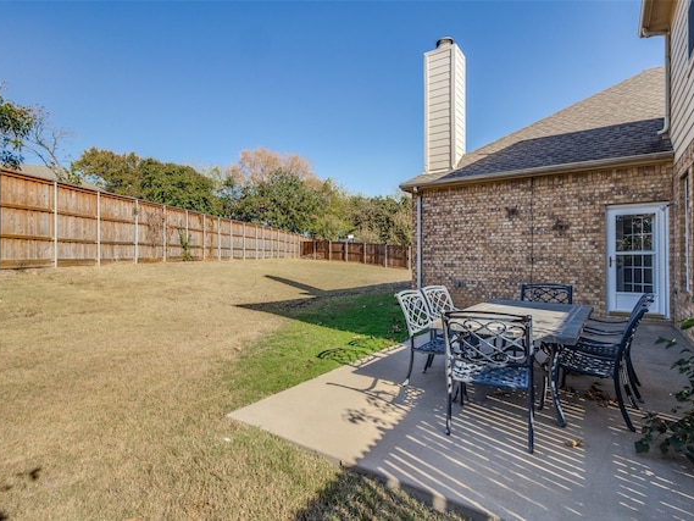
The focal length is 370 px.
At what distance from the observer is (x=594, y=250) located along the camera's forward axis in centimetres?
744

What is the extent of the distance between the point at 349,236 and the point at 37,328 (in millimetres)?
27233

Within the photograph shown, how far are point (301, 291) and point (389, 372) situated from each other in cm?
872

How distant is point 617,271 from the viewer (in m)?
7.36

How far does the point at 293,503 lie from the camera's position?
200cm

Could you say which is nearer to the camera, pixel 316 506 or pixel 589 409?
pixel 316 506

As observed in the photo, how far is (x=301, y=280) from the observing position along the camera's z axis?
1544 cm

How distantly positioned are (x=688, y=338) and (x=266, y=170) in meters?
35.2

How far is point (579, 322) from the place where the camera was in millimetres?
3351

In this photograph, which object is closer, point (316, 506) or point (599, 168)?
point (316, 506)

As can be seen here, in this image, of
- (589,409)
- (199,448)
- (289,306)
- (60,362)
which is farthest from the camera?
(289,306)

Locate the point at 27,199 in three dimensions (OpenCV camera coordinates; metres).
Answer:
(-8.48, -1.62, 9.63)

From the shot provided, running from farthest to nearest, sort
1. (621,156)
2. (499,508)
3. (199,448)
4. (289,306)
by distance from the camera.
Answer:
(289,306) > (621,156) > (199,448) > (499,508)

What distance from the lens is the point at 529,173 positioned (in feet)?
26.1

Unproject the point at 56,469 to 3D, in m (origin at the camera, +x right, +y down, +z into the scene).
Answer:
(-1.84, 1.32, 2.30)

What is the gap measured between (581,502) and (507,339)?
1.04m

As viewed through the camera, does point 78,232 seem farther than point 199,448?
Yes

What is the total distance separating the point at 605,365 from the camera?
3.20 metres

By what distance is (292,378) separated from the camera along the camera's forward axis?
4029 millimetres

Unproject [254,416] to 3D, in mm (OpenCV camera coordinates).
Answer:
(-770, 1292, 3054)

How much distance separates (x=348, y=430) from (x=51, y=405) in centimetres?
268

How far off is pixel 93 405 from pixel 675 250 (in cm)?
847

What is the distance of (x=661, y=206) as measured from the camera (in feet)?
22.7
